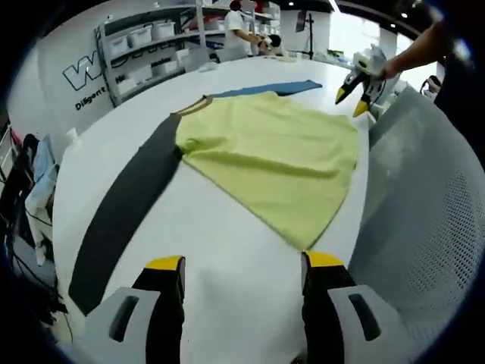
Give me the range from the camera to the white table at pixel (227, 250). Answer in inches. Estimated at 5.9 inches.
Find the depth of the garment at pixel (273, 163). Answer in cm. Roughly 21.5 centimetres from the viewpoint.
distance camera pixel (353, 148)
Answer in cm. That's 24.7 centimetres.
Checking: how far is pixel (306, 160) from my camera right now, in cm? Its depth is about 22.5 centimetres.
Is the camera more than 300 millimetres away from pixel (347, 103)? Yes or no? Yes
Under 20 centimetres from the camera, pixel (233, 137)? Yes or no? No
